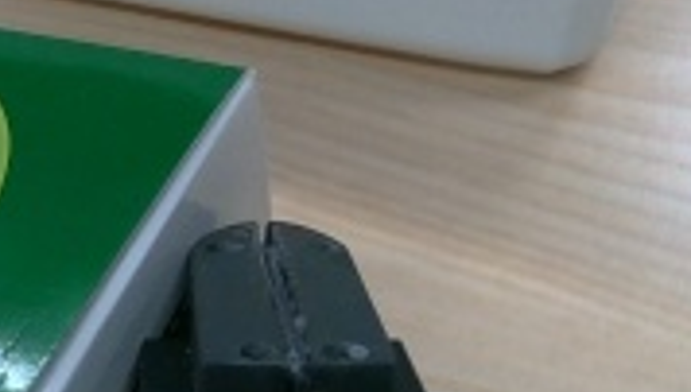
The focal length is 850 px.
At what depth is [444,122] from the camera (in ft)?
0.684

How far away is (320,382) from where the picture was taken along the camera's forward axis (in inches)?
3.02

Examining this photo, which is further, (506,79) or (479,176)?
(506,79)

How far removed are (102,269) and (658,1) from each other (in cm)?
19.8

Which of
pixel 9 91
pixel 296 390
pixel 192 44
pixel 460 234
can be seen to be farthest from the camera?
pixel 192 44

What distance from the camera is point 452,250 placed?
0.590 feet

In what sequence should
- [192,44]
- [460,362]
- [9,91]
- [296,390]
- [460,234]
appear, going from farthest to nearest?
1. [192,44]
2. [460,234]
3. [460,362]
4. [9,91]
5. [296,390]

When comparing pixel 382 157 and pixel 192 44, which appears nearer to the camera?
pixel 382 157

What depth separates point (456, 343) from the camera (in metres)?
0.163

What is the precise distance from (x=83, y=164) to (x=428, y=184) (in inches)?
4.40

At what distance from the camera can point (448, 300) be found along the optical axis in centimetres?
17.0

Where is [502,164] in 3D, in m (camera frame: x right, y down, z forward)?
(0.034, -0.007, 0.197)

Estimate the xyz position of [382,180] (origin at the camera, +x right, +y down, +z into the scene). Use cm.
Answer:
(0.7, -0.3, 19.4)

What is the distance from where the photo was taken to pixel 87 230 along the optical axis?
8.6 centimetres

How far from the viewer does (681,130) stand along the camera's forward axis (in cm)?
20.4

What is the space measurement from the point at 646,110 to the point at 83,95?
0.146m

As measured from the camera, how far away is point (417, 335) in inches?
6.45

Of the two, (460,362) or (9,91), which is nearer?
(9,91)

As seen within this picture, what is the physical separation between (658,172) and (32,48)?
13.6cm

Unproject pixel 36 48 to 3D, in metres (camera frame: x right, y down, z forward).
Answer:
(-0.044, -0.021, 0.116)

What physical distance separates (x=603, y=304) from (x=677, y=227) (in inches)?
1.05

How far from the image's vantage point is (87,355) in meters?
0.077

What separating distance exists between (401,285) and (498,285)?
0.061ft
